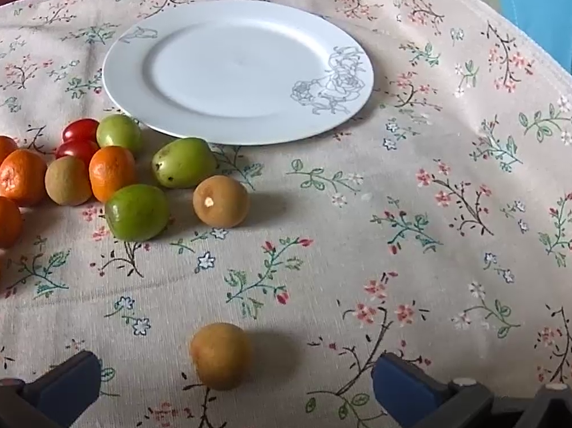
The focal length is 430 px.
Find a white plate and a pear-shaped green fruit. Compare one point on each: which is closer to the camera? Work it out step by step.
White plate: at (218, 71), depth ≈ 30.0 cm
Pear-shaped green fruit: at (186, 161), depth ≈ 22.4 cm
Comparison: 22.4 < 30.0
Answer: pear-shaped green fruit
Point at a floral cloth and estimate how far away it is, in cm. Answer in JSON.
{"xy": [481, 226], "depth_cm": 22.6}
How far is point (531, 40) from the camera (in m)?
0.201
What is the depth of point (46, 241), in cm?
21.9
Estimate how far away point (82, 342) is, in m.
0.187
